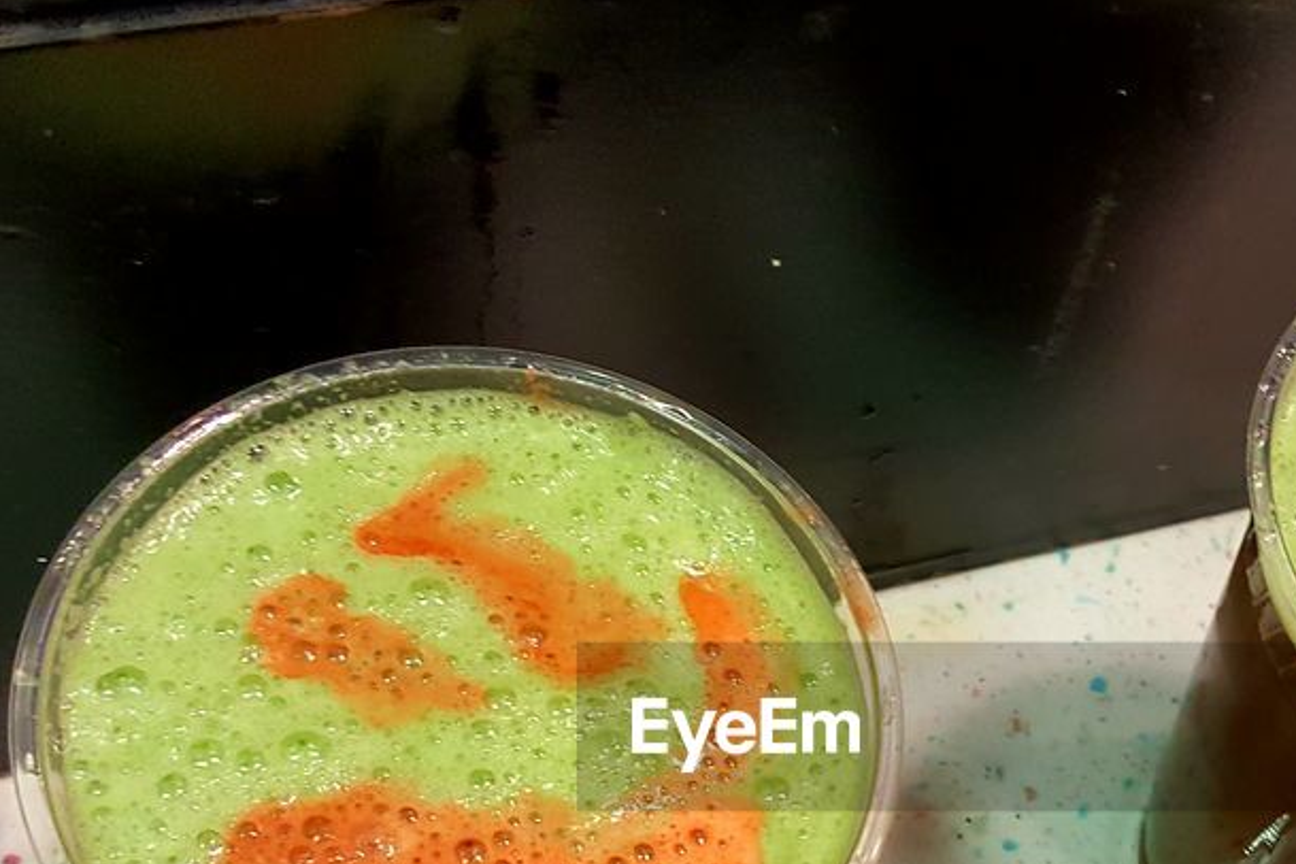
Q1. Guess how far the green frothy foam seen at (281, 735) is from the lens. I need it in meters. Just the number.
A1. 0.263

